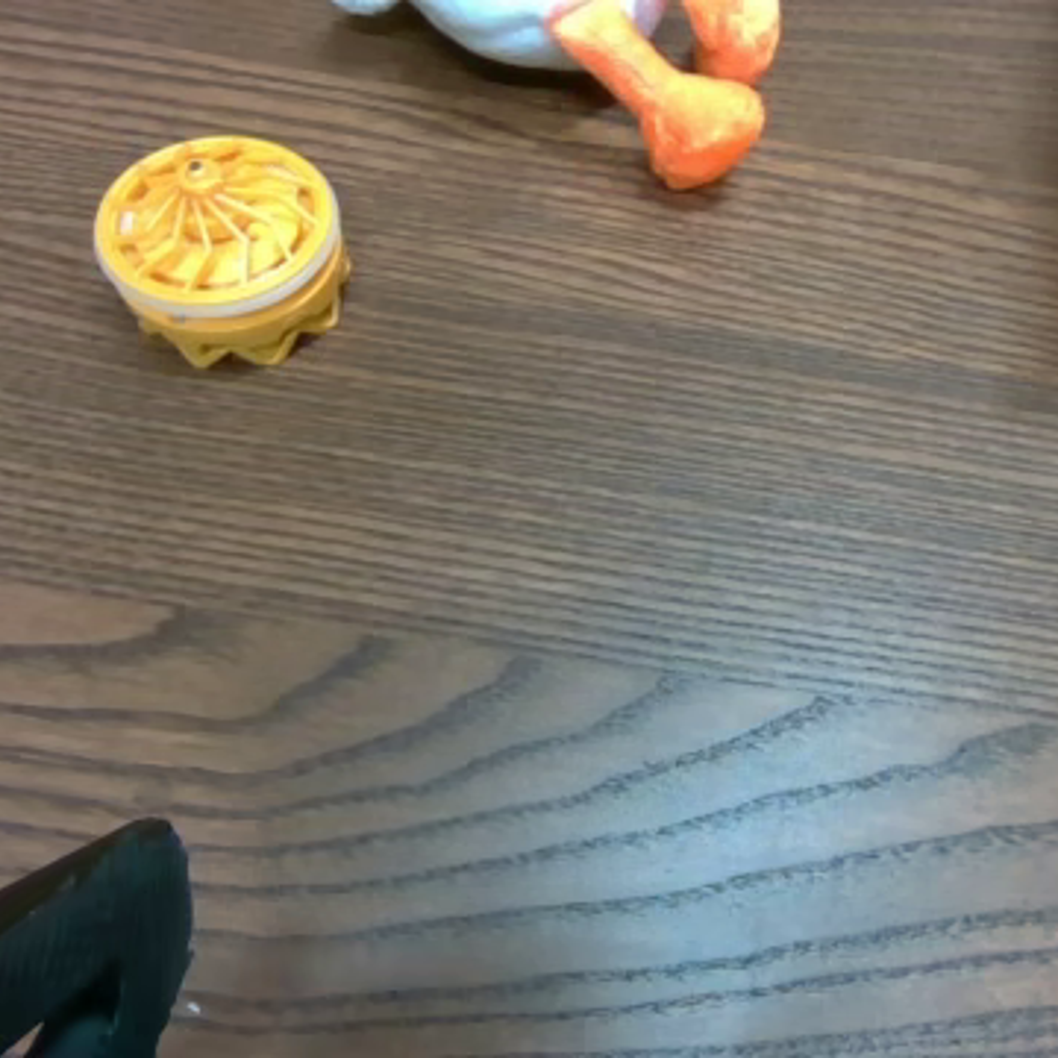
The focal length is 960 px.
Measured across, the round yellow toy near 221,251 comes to 2.0 in.
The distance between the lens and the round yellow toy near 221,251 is 7.9 in.
